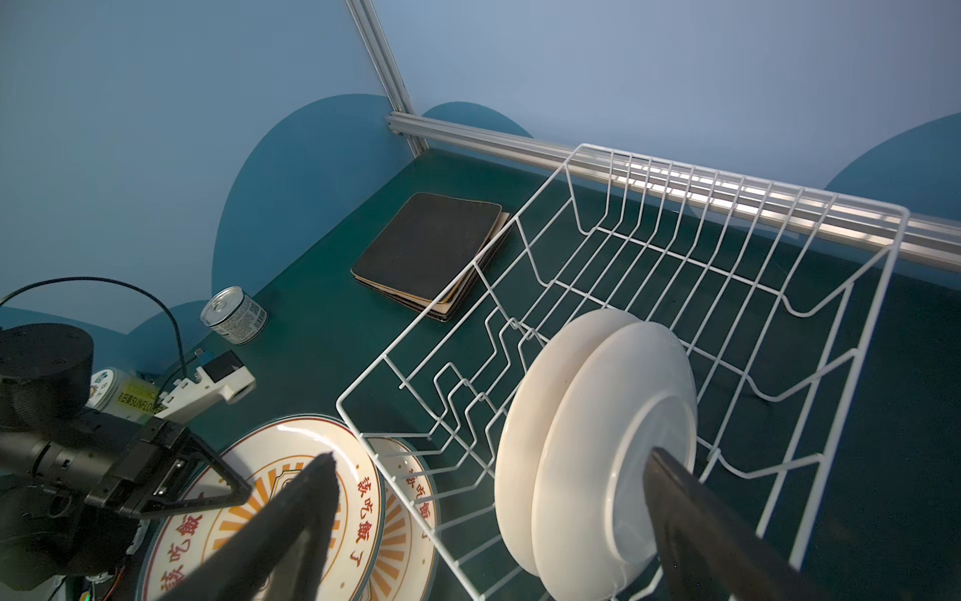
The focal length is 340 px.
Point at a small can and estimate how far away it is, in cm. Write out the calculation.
Location: (231, 314)
Opposite edges: (213, 297), (255, 335)
Span in the image = √((255 - 213)² + (335 - 297)²) = 57 px
Physical span ≈ 9.6 cm
Depth = focal length · physical span / span in the image = 340 · 9.6 / 57 = 57.3 cm
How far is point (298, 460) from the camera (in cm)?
36.4
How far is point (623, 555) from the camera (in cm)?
21.7
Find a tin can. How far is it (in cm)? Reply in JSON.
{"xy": [121, 395], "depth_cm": 49.7}
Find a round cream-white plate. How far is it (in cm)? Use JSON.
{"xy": [402, 579], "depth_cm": 31.1}
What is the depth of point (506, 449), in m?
0.214
